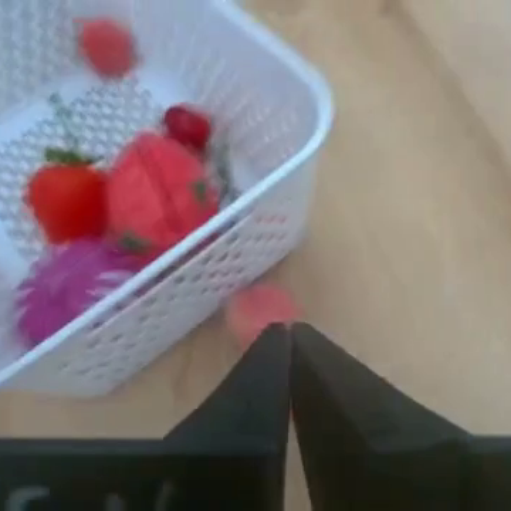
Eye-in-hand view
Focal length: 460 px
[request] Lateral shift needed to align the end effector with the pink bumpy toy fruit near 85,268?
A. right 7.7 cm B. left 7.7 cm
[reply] B
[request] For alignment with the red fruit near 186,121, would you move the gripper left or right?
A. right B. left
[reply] B
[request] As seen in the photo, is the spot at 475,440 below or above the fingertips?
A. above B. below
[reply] B
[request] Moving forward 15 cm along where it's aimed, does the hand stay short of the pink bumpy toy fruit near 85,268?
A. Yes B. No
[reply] B
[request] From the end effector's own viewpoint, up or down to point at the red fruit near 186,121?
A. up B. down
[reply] A
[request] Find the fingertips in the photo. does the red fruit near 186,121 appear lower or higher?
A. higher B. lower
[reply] A
